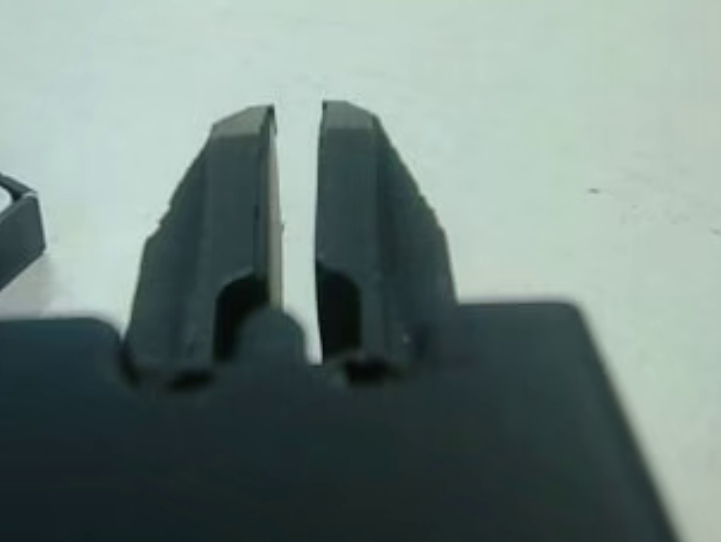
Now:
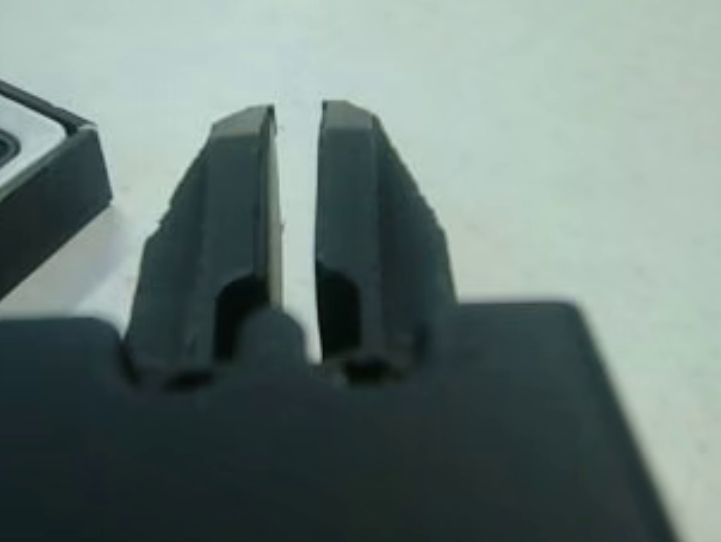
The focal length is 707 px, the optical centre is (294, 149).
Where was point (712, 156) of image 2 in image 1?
[519, 225]
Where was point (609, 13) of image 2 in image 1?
[461, 99]
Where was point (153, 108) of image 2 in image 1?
[82, 169]
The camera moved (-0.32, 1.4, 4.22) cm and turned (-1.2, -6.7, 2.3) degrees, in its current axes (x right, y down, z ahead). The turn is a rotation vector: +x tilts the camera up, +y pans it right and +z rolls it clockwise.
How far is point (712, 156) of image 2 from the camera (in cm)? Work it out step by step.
Match in image 1: (519, 225)
Lens distortion: small
Without the rotation = (519, 225) rotated by (1.2, 6.7, -2.3) degrees = (616, 202)
Disparity in x = 616 − 712 = -96 px
Pixels from centre = 616 − 294 = 322 px
Depth = (focal length × move right − pixels from centre × move ahead) ÷ disparity = (707 × (-0.32) − 322 × 4.22) ÷ (-96) = (-226.24 − 1358.84) ÷ (-96) = -1585.08 ÷ (-96) = 16.5 cm
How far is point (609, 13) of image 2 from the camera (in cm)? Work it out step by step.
Match in image 1: (461, 99)
Lens distortion: small
Without the rotation = (461, 99) rotated by (1.2, 6.7, -2.3) degrees = (549, 73)
Disparity in x = 549 − 609 = -60 px
Pixels from centre = 549 − 294 = 255 px
Depth = (focal length × move right − pixels from centre × move ahead) ÷ disparity = (707 × (-0.32) − 255 × 4.22) ÷ (-60) = (-226.24 − 1076.1) ÷ (-60) = -1302.34 ÷ (-60) = 21.7 cm
